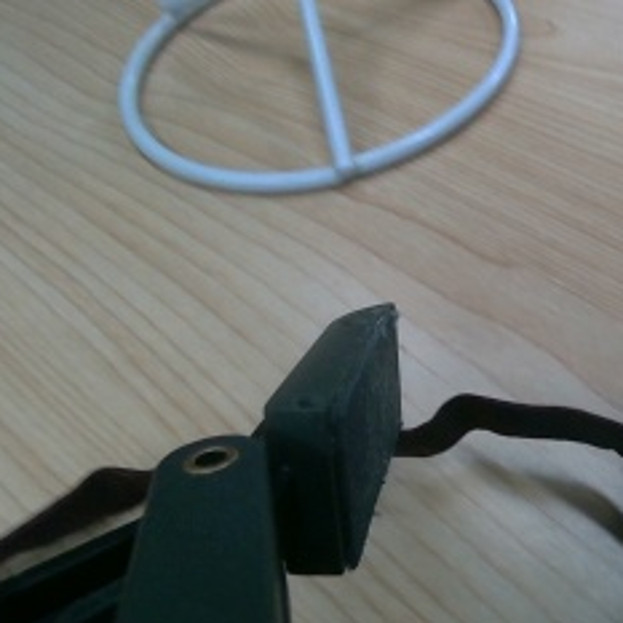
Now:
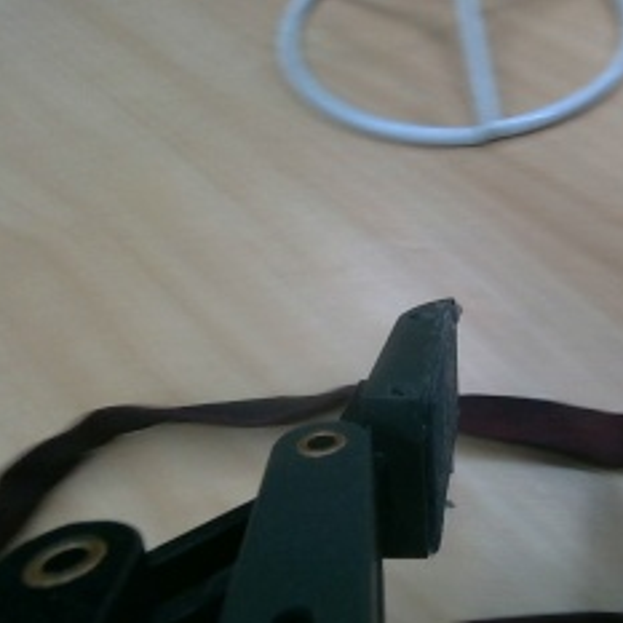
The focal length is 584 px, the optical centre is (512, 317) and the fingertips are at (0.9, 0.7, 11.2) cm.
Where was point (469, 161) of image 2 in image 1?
[325, 207]
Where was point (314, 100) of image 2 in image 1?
[154, 156]
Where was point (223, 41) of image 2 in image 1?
[58, 99]
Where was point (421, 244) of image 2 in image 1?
[268, 312]
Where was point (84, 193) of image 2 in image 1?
out of view
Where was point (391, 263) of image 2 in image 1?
[233, 340]
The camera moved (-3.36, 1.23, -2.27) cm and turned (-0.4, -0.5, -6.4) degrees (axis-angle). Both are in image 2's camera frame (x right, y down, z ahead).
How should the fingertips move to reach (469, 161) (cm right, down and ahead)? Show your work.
Match in image 1: (325, 207)
Lens distortion: small
Corrected for the turn = (325, 207) rotated by (0.4, 0.5, 6.4) degrees = (344, 183)
Disparity in x = 344 − 469 = -125 px
Pixels from centre = 344 − 512 = -168 px
Depth = (focal length × move right − pixels from centre × move ahead) / disparity = (584 × (-3.36) − (-168) × (-2.27)) / (-125) = (-1962.24 − 381.36) / (-125) = -2343.6 / (-125) = 18.7 cm
Right of the camera = (x − centre x) × depth / focal length = (469 − 512) × 18.7 / 584 = -1.4 cm
Down from the camera = (y − centre y) × depth / focal length = (161 − 317) × 18.7 / 584 = -5.0 cm
Offset = (right, down, depth) − fingertips = (-1.4, -5.0, 18.7) − (0.9, 0.7, 11.2) = (-2.3, -5.7, 7.5) cm
Would closing now pinch that exact spot? no
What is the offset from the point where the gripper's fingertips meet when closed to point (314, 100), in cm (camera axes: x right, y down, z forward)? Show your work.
Match in image 1: (154, 156)
Lens distortion: small
Corrected for the turn = (154, 156) rotated by (0.4, 0.5, 6.4) degrees = (180, 114)
Disparity in x = 180 − 314 = -134 px
Pixels from centre = 180 − 512 = -332 px
Depth = (focal length × move right − pixels from centre × move ahead) / disparity = (584 × (-3.36) − (-332) × (-2.27)) / (-134) = (-1962.24 − 753.64) / (-134) = -2715.88 / (-134) = 20.3 cm
Right of the camera = (x − centre x) × depth / focal length = (314 − 512) × 20.3 / 584 = -6.9 cm
Down from the camera = (y − centre y) × depth / focal length = (100 − 317) × 20.3 / 584 = -7.5 cm
Offset = (right, down, depth) − fingertips = (-6.9, -7.5, 20.3) − (0.9, 0.7, 11.2) = (-7.8, -8.2, 9.1) cm
Would closing now pinch that exact spot? no
